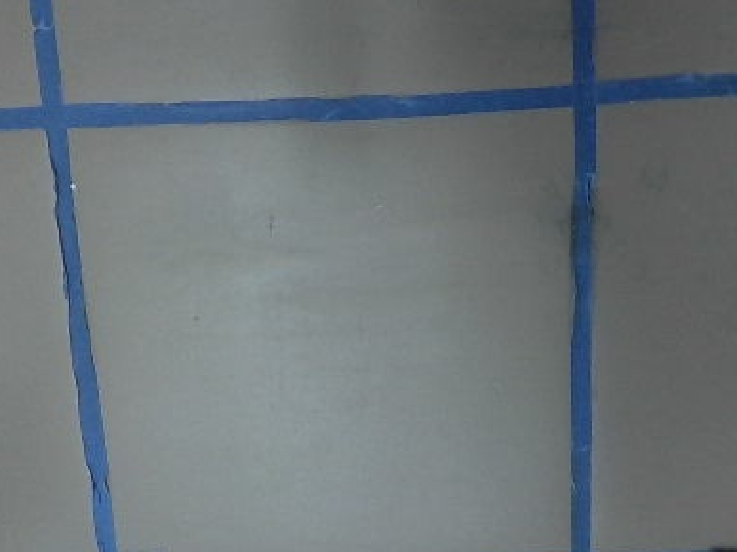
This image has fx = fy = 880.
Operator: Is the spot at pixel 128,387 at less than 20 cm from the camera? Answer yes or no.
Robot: No.
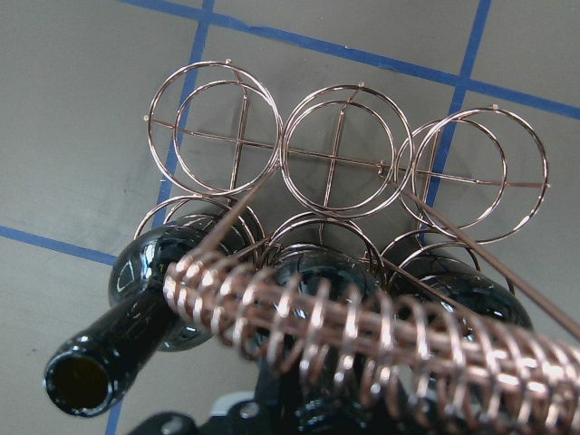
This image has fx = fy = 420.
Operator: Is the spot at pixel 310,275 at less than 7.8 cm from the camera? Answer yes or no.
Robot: No.
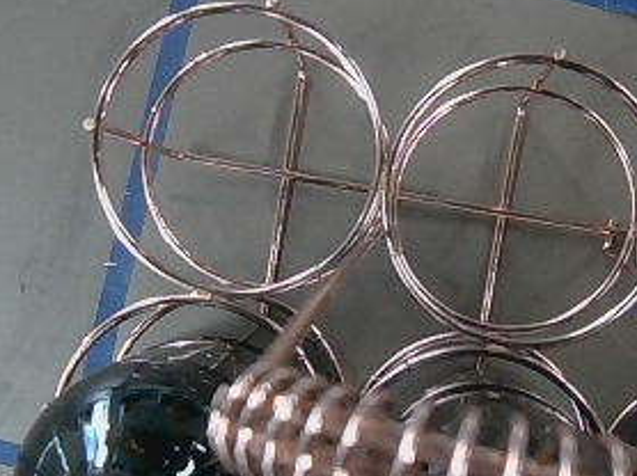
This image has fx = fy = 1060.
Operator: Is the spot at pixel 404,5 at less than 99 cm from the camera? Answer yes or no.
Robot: Yes.
